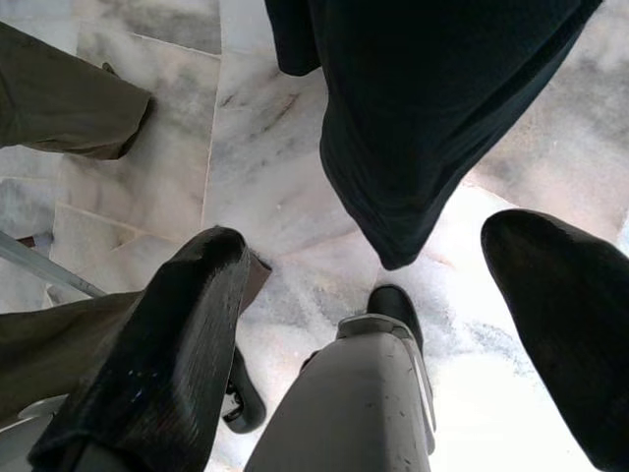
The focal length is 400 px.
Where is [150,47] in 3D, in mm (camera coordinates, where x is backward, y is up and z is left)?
(-696, 322, 298)

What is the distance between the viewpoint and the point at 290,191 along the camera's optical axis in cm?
63.6

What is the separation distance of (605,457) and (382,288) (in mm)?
538

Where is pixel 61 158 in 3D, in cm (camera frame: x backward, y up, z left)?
(-73.9, 13.4, 48.7)

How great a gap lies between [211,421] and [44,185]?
850 millimetres

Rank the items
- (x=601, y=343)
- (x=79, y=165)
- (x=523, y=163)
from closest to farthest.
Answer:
(x=601, y=343)
(x=523, y=163)
(x=79, y=165)

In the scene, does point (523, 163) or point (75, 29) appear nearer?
point (523, 163)

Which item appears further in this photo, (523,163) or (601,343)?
(523,163)

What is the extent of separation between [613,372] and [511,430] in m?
0.619

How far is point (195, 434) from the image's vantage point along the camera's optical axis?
0.215 feet

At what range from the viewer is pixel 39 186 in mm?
750

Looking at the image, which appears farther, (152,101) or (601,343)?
(152,101)

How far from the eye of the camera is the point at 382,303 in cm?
58.0

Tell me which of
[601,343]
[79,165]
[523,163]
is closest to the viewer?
[601,343]

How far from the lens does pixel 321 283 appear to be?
62.4 centimetres

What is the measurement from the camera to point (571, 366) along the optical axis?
72mm

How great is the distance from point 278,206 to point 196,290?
577mm

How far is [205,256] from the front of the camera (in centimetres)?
7.6

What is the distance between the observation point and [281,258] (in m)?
0.638

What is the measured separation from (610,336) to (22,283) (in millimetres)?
936

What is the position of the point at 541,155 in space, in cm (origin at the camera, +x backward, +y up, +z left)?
(-56.0, 10.4, -31.4)

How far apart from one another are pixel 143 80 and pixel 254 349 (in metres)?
0.508

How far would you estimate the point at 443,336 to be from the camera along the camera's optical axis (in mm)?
586
